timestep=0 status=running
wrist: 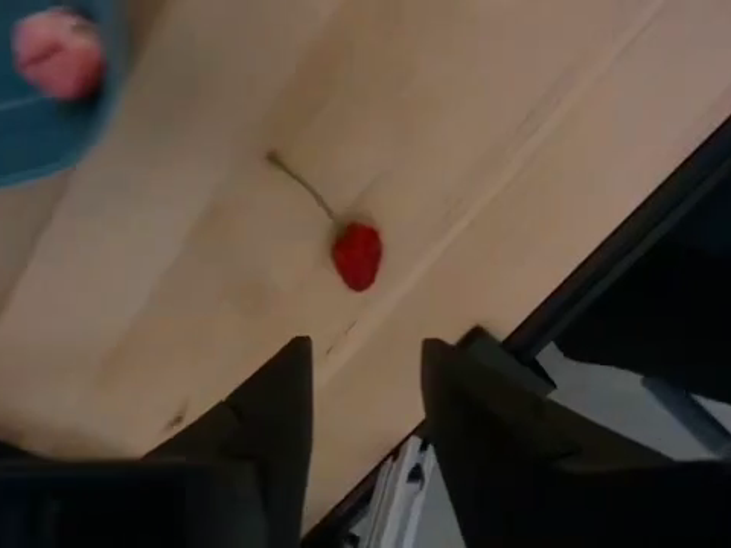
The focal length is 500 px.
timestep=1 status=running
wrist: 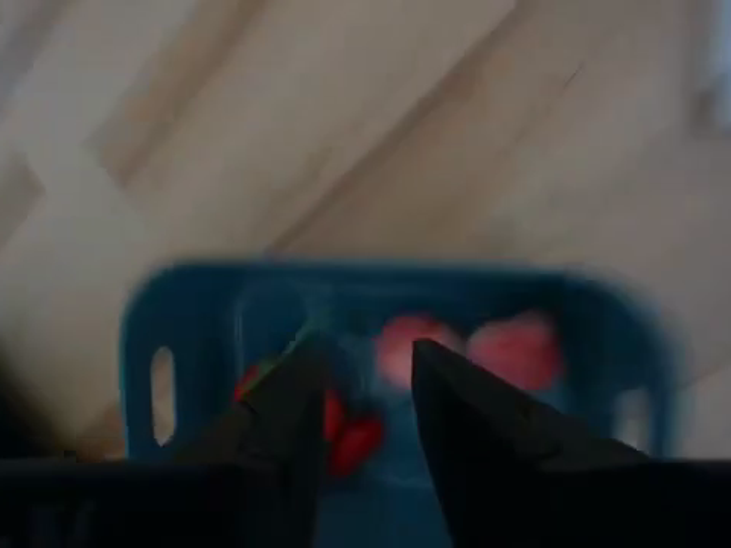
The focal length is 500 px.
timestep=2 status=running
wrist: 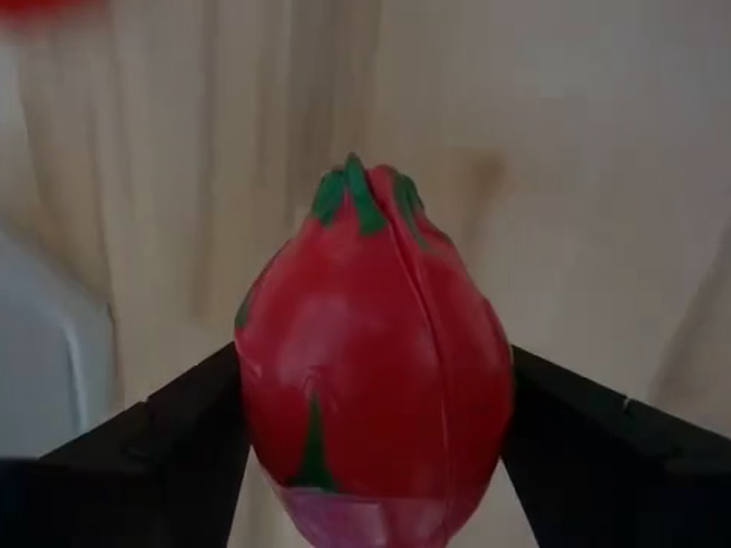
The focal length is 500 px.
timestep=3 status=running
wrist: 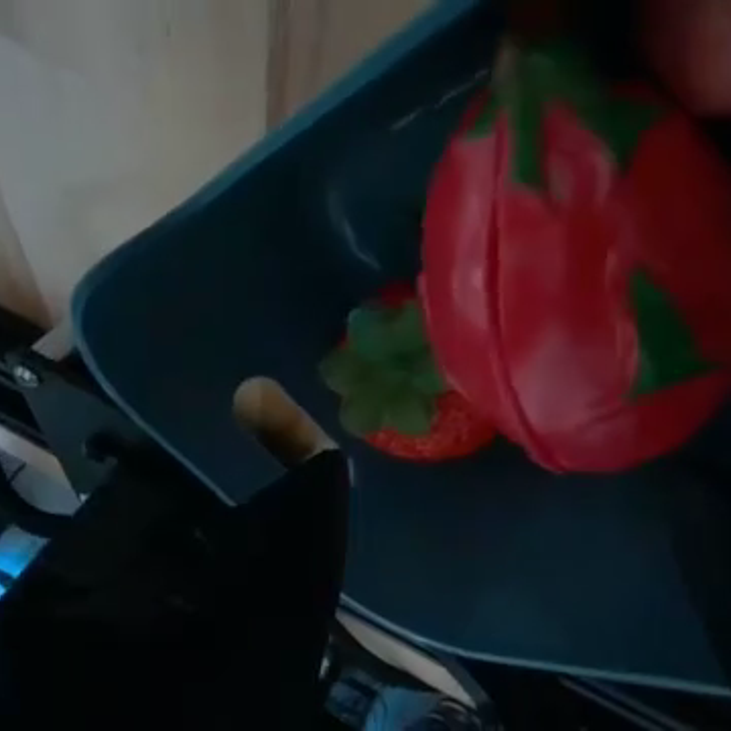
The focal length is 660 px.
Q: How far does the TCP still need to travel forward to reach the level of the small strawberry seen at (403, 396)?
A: approximately 15 millimetres
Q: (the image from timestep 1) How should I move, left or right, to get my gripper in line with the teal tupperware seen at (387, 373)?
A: right
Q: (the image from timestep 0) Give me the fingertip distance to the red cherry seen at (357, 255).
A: approximately 93 millimetres
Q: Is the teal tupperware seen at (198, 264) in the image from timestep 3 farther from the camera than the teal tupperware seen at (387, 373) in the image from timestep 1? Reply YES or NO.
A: NO
